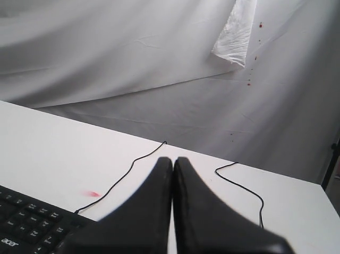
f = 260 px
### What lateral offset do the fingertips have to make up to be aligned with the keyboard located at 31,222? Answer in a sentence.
The side-to-side move that centers the gripper on the keyboard located at 31,222 is 183 millimetres to the left.

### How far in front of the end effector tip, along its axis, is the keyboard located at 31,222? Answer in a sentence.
The fingertips would come level with the keyboard located at 31,222 after a forward move of 183 millimetres.

